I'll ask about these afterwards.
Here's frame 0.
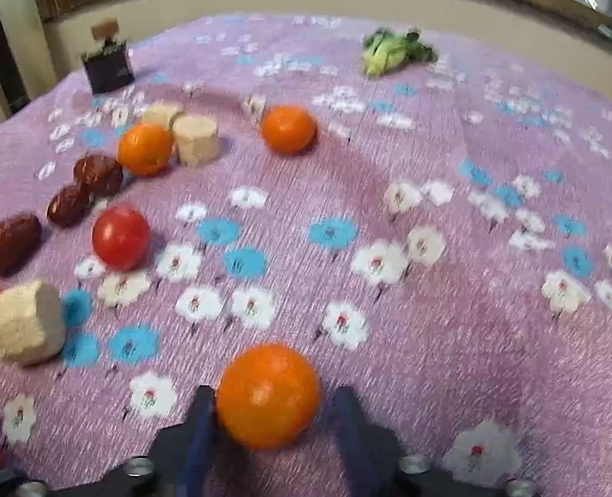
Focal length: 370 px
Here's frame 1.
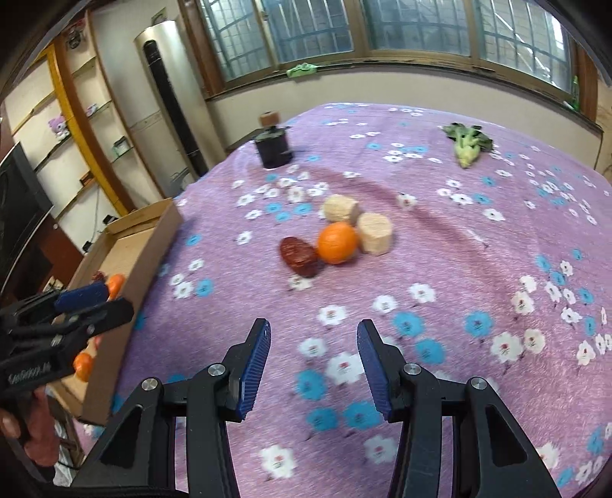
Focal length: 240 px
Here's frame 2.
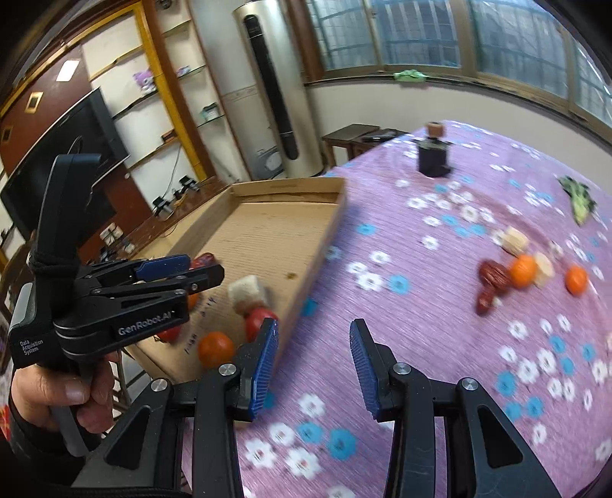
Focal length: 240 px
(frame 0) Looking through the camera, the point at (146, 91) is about 34.2 cm away.
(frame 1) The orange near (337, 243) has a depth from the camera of 18.9 cm.
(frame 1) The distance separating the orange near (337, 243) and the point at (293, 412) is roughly 13.1 cm.
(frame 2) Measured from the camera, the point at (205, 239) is 33.3 cm away.
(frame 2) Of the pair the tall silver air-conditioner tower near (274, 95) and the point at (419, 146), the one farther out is the tall silver air-conditioner tower near (274, 95).
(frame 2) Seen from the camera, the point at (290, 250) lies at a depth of 27.7 cm.
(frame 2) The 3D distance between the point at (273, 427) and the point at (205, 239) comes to 28.0 cm.
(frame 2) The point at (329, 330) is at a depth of 20.8 cm.
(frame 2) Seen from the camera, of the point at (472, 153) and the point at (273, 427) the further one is the point at (472, 153).
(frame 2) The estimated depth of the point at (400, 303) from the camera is 21.1 cm.
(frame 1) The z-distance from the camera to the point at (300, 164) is 34.3 cm.
